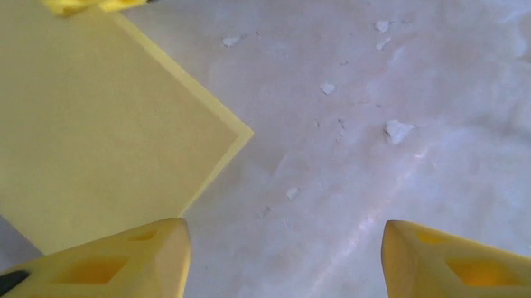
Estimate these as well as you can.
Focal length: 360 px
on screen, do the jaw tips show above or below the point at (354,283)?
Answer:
above
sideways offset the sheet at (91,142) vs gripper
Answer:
8.2 cm to the left
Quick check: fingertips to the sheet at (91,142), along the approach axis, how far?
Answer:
~5.7 cm
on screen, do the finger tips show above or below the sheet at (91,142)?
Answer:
below
